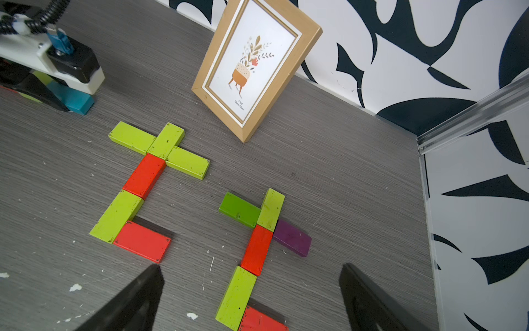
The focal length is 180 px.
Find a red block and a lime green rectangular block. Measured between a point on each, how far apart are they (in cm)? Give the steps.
Red block: pixel (140, 240), depth ≈ 23.3 cm
Lime green rectangular block: pixel (133, 138), depth ≈ 28.7 cm
Difference in the image plane ≈ 13.5 cm
Depth difference = 28.7 - 23.3 = 5.4 cm
Distance = √(difference in the image plane² + depth difference²) = √(13.5² + 5.4²) = 14.5 cm
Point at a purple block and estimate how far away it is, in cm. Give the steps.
Location: (293, 238)
Opposite edges: (275, 227), (309, 248)
Size in the image = √((309 - 275)² + (248 - 227)²) = 40 px
True size ≈ 5.9 cm
Distance = focal length · true size / size in the image = 180 · 5.9 / 40 = 26.6 cm
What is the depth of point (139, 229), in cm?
23.8
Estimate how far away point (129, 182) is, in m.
0.256
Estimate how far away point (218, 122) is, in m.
0.350
